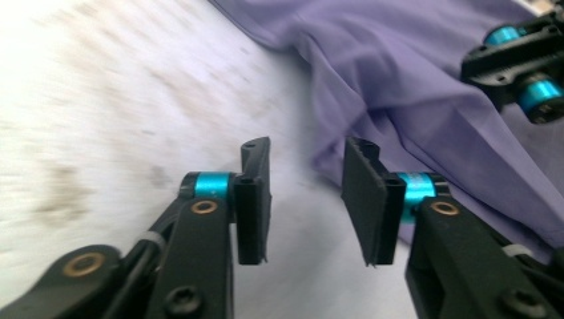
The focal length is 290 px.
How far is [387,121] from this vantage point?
133 millimetres

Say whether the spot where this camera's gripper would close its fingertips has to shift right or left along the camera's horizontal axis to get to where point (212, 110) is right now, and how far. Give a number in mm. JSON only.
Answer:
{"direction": "left", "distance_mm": 41}

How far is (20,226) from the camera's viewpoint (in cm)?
9.2

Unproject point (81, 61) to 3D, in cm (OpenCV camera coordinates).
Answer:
(-8.9, -4.4, 12.8)

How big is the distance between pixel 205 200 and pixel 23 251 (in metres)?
0.065

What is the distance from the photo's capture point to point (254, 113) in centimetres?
13.7

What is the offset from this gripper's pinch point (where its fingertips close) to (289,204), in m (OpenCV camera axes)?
(-0.007, 0.011, 0.005)

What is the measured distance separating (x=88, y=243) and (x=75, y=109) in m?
0.056

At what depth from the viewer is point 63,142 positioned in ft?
0.354

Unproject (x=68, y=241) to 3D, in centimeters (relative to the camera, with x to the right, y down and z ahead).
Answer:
(-6.9, 2.7, 9.3)

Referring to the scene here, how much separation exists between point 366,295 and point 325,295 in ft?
0.054

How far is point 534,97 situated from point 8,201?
20.6cm

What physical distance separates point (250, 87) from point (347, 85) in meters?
0.051

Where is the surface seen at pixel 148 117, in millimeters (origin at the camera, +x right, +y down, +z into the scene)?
(-57, -18, 122)

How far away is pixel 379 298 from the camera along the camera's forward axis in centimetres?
10.8

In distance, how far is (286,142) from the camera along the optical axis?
0.133m

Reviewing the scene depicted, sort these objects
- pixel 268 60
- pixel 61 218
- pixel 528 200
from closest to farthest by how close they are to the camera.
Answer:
1. pixel 61 218
2. pixel 528 200
3. pixel 268 60

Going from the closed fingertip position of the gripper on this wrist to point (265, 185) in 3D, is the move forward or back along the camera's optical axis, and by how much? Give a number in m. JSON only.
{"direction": "back", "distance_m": 0.032}

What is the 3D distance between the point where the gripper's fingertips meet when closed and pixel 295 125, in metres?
0.035

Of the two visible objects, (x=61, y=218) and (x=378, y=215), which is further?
(x=61, y=218)

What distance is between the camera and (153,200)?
4.17 inches

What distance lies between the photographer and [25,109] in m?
0.111

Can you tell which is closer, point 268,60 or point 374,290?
point 374,290

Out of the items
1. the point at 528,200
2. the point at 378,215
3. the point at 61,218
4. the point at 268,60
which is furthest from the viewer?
the point at 268,60

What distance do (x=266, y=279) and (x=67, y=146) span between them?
0.089 m

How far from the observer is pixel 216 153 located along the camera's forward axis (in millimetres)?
121
